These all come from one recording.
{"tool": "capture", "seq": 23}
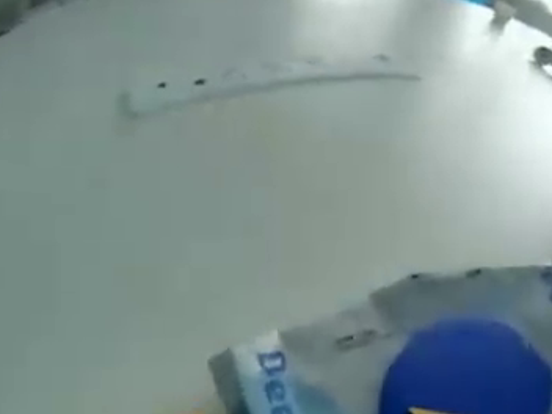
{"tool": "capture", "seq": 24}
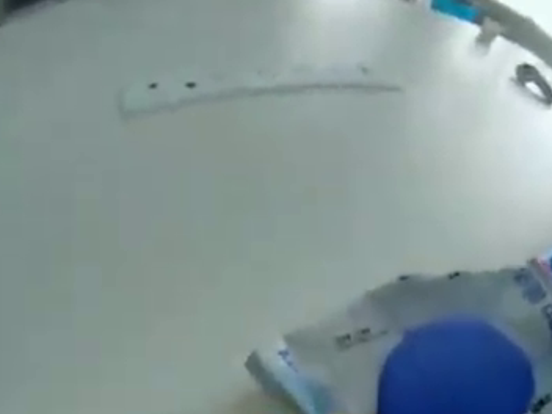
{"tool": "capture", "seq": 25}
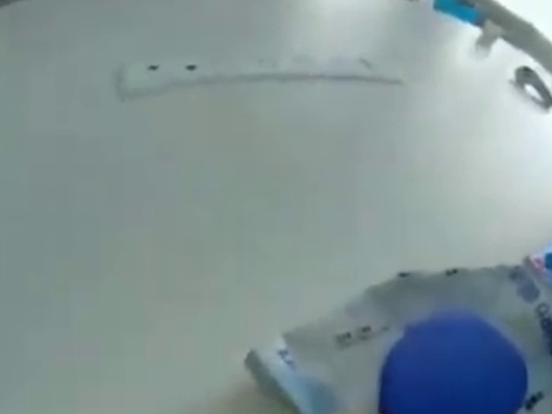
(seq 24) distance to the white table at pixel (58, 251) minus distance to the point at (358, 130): -11.1 cm
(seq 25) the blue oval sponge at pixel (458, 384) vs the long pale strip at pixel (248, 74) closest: the blue oval sponge
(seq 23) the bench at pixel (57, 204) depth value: 17.8 cm
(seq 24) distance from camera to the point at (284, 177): 21.8 cm
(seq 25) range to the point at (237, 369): 13.0 cm
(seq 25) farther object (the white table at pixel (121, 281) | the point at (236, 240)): the point at (236, 240)
